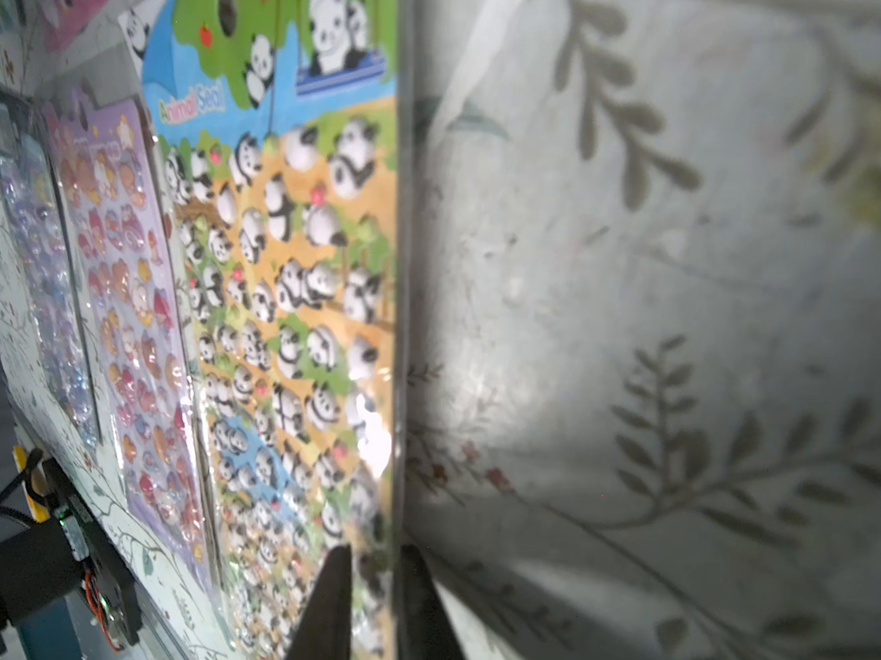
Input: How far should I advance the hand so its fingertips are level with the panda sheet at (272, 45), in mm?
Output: Approximately 36 mm.
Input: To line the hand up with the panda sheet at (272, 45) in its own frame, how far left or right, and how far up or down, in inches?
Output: 0.9 in left and 3.8 in up.
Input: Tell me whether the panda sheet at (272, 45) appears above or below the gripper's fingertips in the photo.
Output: Above.
